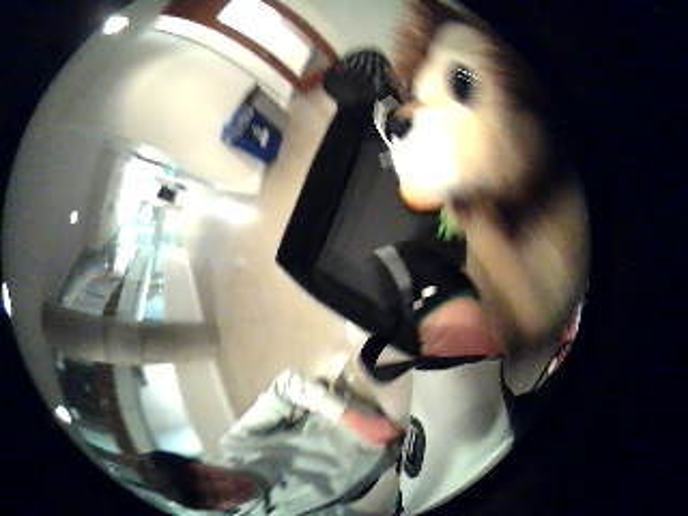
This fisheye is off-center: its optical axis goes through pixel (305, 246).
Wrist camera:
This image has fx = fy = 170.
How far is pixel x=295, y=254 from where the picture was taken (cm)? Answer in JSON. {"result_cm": 36.7}
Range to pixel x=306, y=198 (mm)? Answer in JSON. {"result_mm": 334}
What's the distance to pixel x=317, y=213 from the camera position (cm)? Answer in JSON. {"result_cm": 36.3}
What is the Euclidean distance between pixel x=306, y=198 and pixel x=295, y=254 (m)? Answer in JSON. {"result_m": 0.123}
